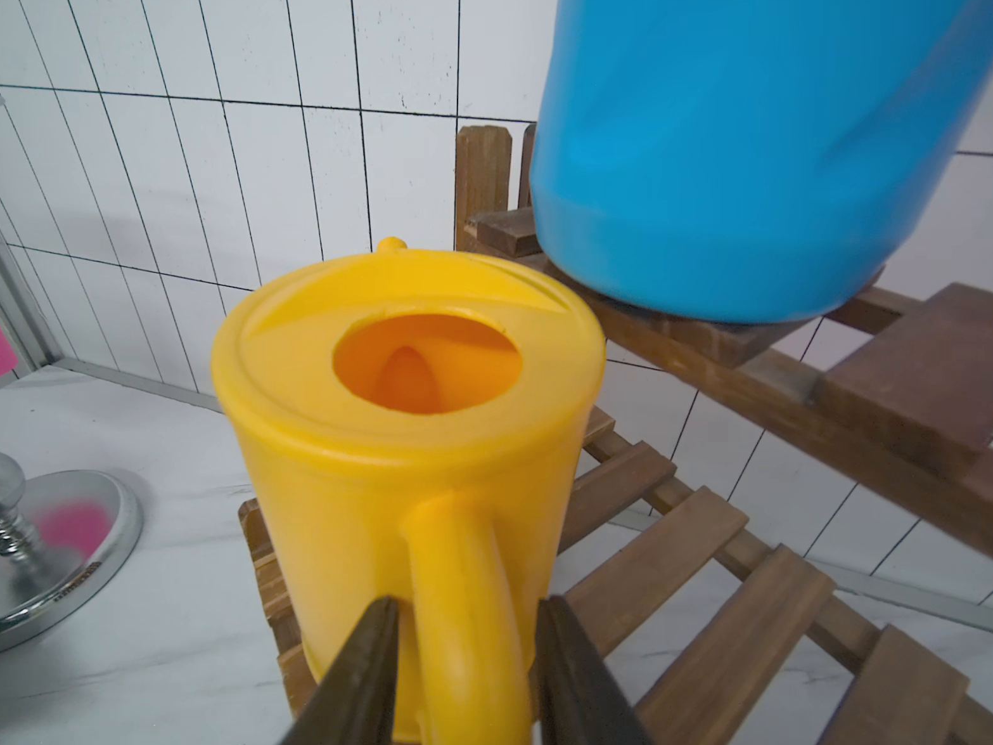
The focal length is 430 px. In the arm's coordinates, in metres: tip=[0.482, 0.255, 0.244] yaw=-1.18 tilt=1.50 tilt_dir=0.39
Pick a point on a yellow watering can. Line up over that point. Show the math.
Yellow watering can: pixel (402, 464)
Going straight down, the gripper lands at: (469, 619)
Error right in the image ~ -0.012 m
Error up in the image ~ 0.000 m
Image right, in the arm's axes = (cos(yaw), sin(yaw)) = (cos(-1.18), sin(-1.18)) = (0.381, -0.925)
Image up, in the arm's axes = (-sin(yaw), cos(yaw)) = (0.925, 0.381)
Move = error right * image right + error up * image up = -0.012 * (0.381, -0.925) + 0.000 * (0.925, 0.381) = (-0.005, 0.011) m
Goal = tip + move = (0.482, 0.255) + (-0.005, 0.011) = (0.477, 0.266) m
Length of the move = sqrt((-0.005)**2 + 0.011**2) = 0.012 m
Lined up to begin with (within 0.02 m)? 0.012 < 0.02, so yes
